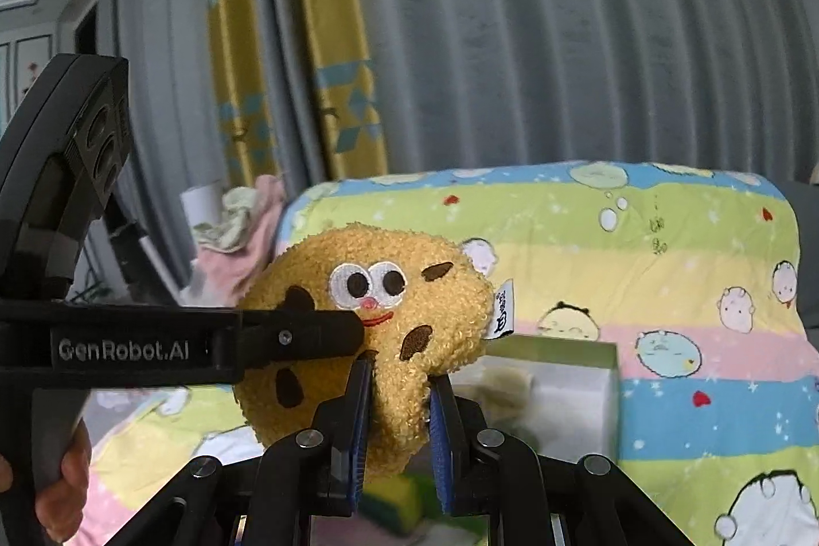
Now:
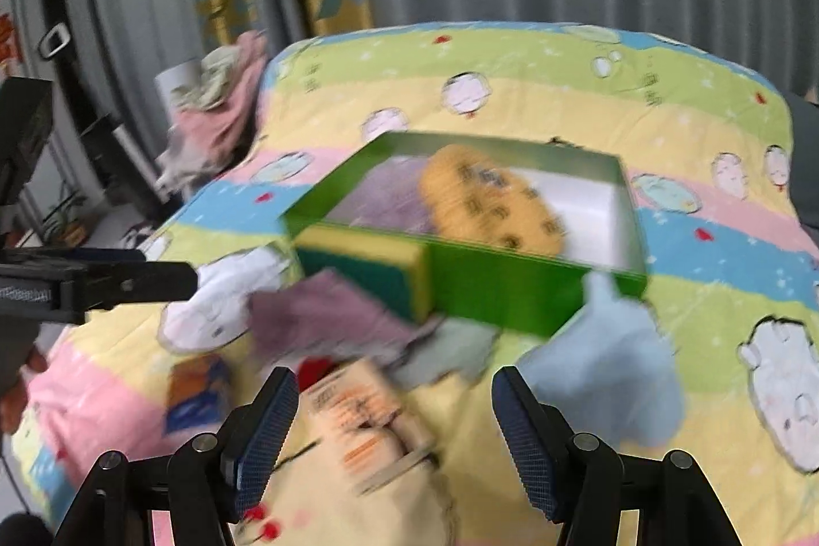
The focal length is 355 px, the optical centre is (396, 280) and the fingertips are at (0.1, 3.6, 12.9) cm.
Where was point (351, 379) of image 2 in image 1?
out of view
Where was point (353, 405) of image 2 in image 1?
out of view
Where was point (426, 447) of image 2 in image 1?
out of view
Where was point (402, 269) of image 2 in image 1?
[394, 505]
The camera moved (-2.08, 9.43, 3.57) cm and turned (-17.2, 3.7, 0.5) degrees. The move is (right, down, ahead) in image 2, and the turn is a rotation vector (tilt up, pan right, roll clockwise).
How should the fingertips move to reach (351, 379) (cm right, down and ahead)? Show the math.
In image 1: out of view, so can't triangulate
Estimated depth: about 21.5 cm
Right of the camera: about -2.8 cm
Down from the camera: about 6.2 cm
From the fingertips = (right, down, depth) - fingertips = (-2.8, 6.2, 21.5) - (0.1, 3.6, 12.9) = (-2.9, 2.6, 8.6) cm
Would the fingertips close on that exact spot? no
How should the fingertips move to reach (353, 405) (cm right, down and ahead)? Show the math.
In image 1: out of view, so can't triangulate
Estimated depth: about 20.1 cm
Right of the camera: about -2.6 cm
Down from the camera: about 7.5 cm
From the fingertips = (right, down, depth) - fingertips = (-2.6, 7.5, 20.1) - (0.1, 3.6, 12.9) = (-2.7, 3.9, 7.2) cm
Would the fingertips close on that exact spot? no
